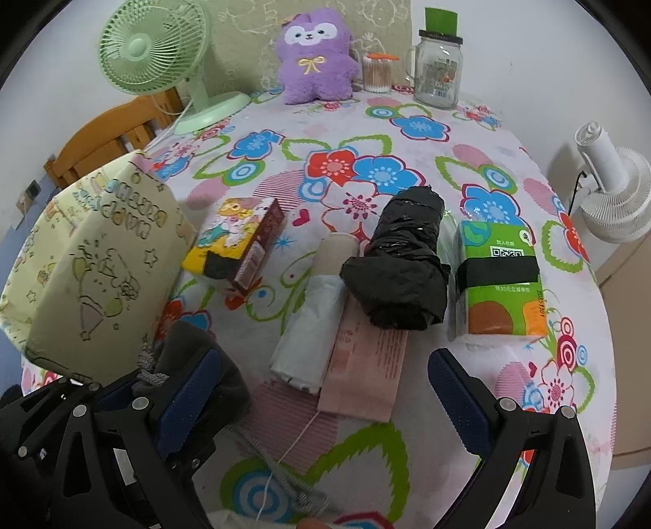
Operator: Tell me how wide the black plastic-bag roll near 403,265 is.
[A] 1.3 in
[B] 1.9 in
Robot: [B] 1.9 in
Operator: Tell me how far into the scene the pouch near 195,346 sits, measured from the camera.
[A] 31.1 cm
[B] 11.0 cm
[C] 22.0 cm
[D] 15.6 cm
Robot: [B] 11.0 cm
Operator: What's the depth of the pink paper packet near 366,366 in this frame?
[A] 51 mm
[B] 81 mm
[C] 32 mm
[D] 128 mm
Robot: [D] 128 mm
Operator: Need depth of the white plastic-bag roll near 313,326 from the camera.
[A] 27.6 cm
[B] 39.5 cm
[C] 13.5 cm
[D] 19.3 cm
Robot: [C] 13.5 cm
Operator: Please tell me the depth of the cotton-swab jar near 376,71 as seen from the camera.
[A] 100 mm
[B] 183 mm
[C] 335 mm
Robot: [C] 335 mm
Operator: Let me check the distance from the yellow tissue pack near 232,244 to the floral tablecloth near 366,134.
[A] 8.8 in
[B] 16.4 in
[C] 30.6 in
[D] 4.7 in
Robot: [A] 8.8 in
